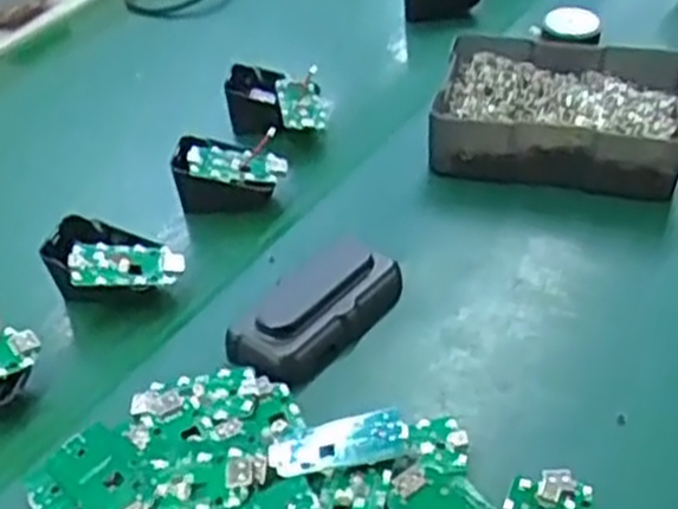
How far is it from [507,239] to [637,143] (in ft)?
0.33

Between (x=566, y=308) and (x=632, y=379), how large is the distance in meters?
0.08

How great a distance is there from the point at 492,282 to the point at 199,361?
0.18m

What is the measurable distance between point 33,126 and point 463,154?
490mm

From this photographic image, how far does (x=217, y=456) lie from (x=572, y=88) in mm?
379

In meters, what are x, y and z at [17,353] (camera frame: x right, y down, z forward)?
(-0.173, 0.053, 0.477)

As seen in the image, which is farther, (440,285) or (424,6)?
(424,6)

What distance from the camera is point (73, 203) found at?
922 millimetres

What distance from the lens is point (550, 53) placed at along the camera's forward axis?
65.5 centimetres

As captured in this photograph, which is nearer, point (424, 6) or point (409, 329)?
point (409, 329)

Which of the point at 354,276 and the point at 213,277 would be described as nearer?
the point at 354,276

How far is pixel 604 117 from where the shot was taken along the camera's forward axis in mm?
598

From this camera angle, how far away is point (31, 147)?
90.5 centimetres

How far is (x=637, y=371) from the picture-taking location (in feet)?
1.85

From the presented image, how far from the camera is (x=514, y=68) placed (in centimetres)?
66.0

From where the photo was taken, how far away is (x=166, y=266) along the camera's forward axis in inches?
20.80

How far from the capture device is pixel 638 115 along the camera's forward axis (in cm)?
60.6

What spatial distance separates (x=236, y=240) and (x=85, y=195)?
373 millimetres

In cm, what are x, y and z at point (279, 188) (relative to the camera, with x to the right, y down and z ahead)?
(-4.1, -4.6, 63.2)

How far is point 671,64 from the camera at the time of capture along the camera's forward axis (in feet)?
2.07

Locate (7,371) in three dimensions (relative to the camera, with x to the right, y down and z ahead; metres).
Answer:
(-0.176, 0.062, 0.470)

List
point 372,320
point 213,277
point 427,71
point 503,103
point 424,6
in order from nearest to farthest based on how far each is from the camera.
1. point 372,320
2. point 213,277
3. point 503,103
4. point 427,71
5. point 424,6

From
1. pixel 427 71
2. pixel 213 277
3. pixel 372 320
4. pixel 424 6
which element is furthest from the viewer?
pixel 424 6
